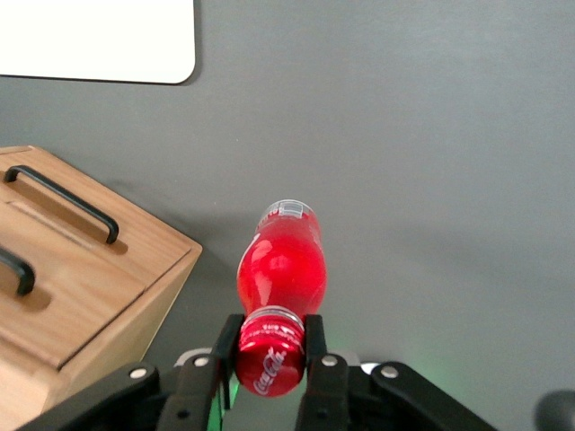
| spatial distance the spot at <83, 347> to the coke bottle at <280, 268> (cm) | 27.5 |
